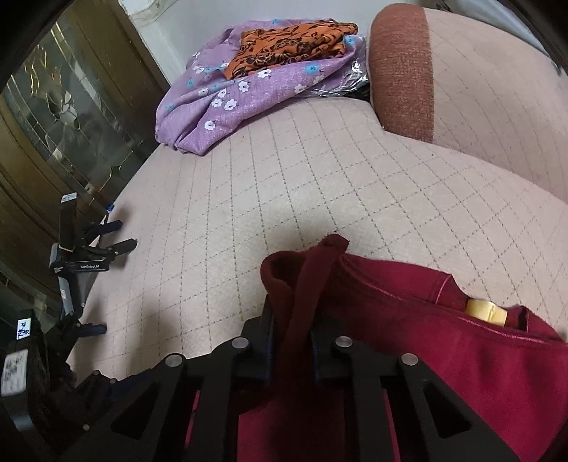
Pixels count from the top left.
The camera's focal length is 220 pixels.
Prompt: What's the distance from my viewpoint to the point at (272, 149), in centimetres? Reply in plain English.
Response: The point at (272, 149) is at a depth of 27.5 centimetres.

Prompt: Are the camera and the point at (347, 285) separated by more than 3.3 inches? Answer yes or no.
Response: Yes

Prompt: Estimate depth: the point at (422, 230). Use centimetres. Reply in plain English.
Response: From the lens, the point at (422, 230) is about 16.8 centimetres away.

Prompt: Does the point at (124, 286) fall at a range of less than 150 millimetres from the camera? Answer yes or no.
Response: No

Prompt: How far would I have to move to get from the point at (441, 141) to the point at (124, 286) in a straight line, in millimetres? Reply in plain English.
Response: A straight line from the point at (441, 141) to the point at (124, 286) would be 491 millimetres long.

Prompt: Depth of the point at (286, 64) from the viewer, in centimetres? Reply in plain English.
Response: The point at (286, 64) is at a depth of 26.4 centimetres.

